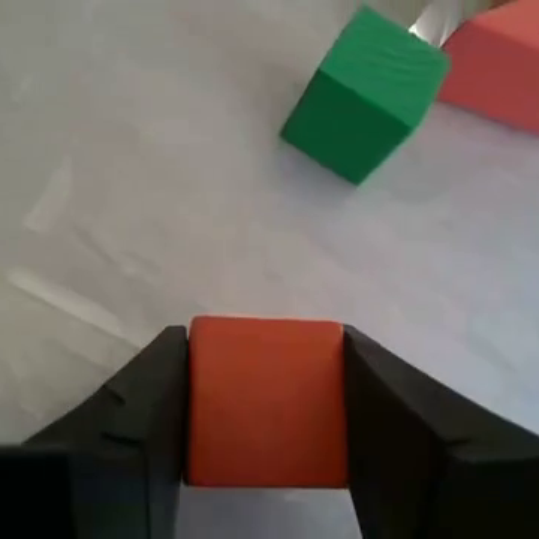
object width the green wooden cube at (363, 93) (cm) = 3.0
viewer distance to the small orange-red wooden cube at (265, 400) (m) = 0.088
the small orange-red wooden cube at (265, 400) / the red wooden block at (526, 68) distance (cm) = 13.7
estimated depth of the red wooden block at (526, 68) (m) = 0.149
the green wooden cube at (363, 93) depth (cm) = 12.5
